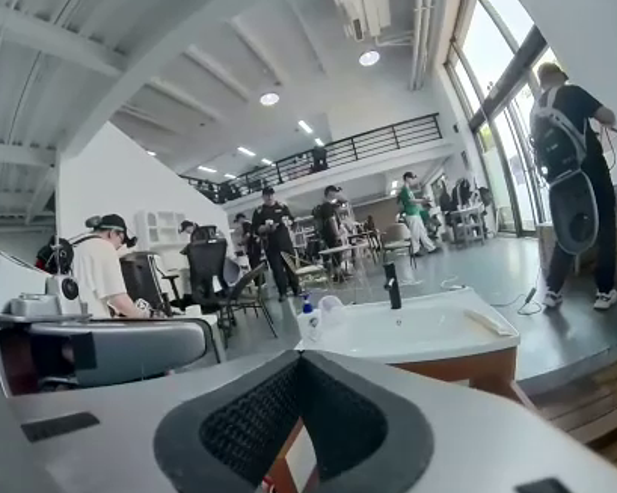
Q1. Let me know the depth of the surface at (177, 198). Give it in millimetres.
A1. Approximately 4408 millimetres.

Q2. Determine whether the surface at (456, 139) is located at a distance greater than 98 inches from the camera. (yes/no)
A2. Yes.

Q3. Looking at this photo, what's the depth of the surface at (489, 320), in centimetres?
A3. Approximately 52.7 centimetres.

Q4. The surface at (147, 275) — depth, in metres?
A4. Approximately 2.346 metres.

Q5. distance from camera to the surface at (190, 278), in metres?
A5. Approximately 2.072 metres.

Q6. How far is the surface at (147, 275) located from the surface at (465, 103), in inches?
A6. Approximately 259.1 inches.

